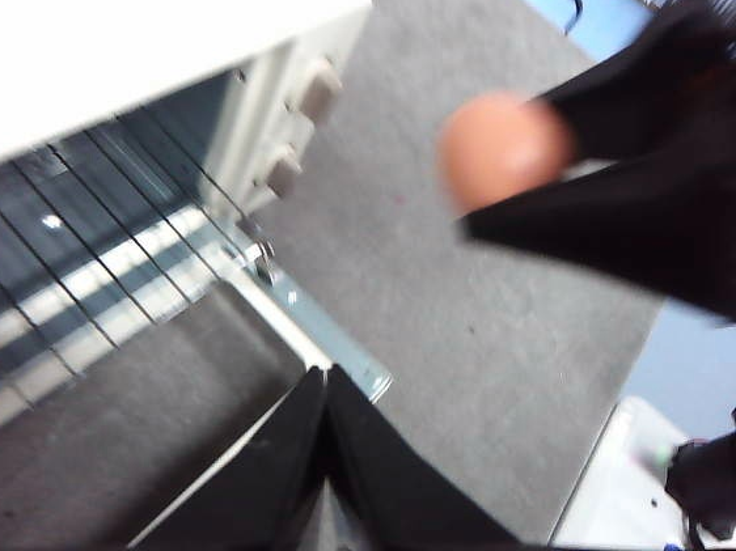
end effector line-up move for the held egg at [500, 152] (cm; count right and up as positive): (5, 3)
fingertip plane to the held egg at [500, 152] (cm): 8
